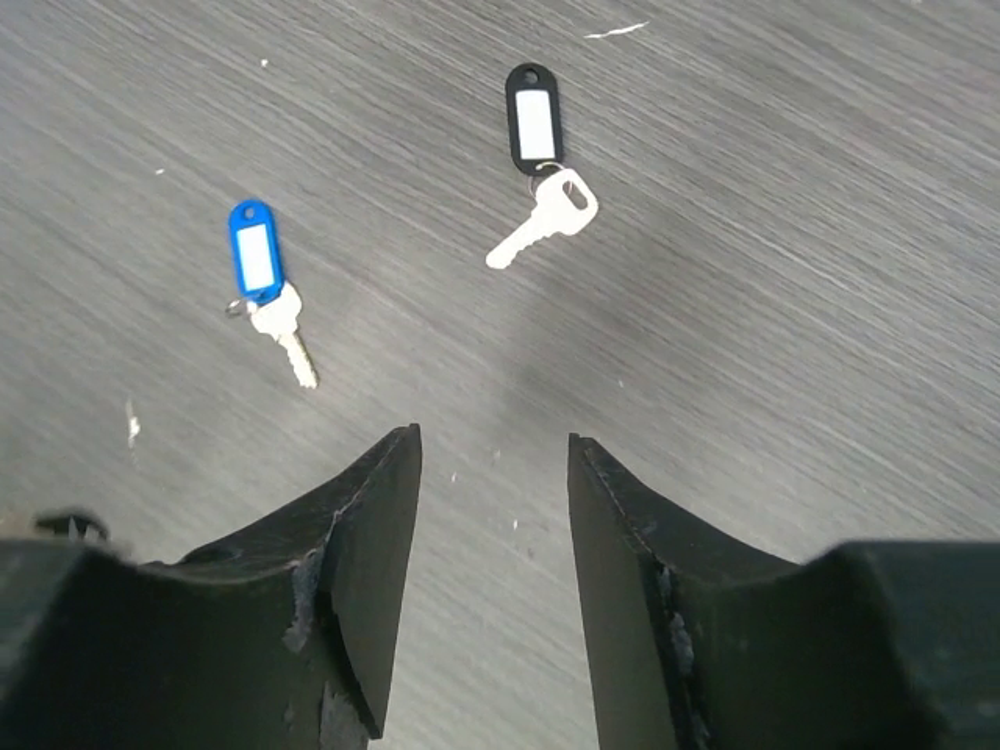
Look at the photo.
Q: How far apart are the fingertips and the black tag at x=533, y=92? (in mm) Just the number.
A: 169
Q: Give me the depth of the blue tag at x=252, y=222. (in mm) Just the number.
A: 281
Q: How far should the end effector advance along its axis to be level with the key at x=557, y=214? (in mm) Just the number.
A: 135
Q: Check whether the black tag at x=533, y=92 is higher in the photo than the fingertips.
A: yes
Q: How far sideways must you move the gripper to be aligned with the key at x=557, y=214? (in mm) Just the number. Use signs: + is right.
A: 25
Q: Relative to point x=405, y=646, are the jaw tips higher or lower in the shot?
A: higher
